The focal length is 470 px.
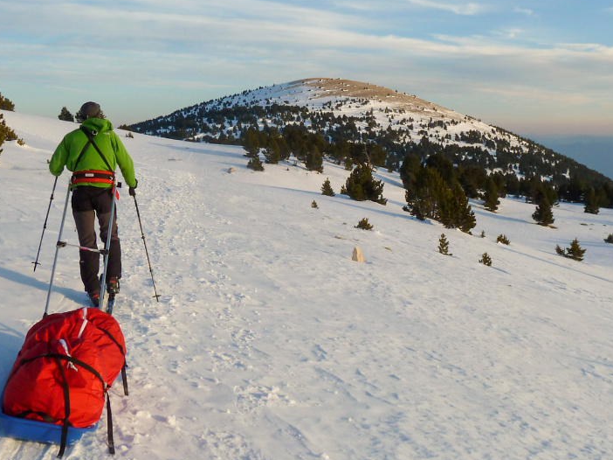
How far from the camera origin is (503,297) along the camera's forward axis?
1217 centimetres

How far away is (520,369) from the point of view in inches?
291

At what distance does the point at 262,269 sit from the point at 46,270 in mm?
4113

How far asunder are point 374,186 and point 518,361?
2606cm

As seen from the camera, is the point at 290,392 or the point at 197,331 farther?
the point at 197,331

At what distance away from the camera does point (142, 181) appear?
2203cm

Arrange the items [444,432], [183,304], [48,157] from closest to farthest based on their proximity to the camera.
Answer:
[444,432]
[183,304]
[48,157]

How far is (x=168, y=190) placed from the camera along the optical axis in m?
20.9

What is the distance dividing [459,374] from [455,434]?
1.68m

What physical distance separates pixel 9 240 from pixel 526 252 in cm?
2390

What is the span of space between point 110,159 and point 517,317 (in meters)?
8.85

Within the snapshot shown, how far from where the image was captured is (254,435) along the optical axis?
14.6 feet

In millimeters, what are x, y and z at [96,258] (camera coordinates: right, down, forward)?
(-2738, 356, 6208)

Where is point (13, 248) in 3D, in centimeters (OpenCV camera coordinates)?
(-518, 31, 840)

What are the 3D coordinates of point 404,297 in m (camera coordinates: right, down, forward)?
(2.10, 1.41, 10.21)

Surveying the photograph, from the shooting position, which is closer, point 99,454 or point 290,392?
point 99,454

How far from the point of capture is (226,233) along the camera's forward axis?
44.2 feet

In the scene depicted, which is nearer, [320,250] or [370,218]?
[320,250]

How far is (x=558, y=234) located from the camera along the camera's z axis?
119ft

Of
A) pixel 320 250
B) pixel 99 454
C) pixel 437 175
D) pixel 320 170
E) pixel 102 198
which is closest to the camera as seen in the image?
pixel 99 454

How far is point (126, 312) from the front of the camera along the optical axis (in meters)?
6.66

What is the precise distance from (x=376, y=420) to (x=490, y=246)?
20.5 metres

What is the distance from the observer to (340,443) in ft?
15.1
